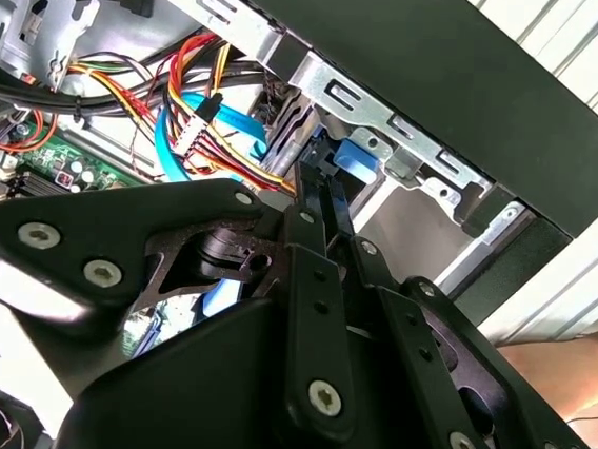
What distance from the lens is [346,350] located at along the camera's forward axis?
0.077 metres

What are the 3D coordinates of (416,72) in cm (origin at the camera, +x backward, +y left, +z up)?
(-12.9, -3.6, 4.7)

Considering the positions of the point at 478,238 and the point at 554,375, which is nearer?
the point at 478,238

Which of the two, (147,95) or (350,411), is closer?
(350,411)

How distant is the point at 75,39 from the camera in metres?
0.220

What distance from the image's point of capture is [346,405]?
0.066 m

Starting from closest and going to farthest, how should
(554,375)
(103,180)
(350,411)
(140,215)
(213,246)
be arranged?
(350,411)
(140,215)
(213,246)
(103,180)
(554,375)

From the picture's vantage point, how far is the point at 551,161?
0.144 metres

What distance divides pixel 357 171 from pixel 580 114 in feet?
0.244

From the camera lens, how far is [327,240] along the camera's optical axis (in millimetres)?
134

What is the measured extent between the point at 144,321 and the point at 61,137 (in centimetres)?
16.9

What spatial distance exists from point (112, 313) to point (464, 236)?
0.472 feet

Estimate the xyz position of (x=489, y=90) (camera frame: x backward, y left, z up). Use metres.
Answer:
(-0.132, -0.060, 0.042)

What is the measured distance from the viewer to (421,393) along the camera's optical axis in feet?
0.247

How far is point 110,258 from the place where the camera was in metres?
0.072

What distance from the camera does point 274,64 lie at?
0.431 feet

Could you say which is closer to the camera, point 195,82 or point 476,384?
point 476,384

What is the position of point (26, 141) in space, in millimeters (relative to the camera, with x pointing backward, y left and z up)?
(-268, 180, 55)

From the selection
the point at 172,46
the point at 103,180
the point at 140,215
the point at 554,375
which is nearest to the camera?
the point at 140,215

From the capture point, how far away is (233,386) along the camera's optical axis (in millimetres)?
68

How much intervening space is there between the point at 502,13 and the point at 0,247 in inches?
12.65

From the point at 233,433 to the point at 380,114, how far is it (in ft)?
0.358

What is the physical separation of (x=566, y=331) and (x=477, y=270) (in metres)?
0.328
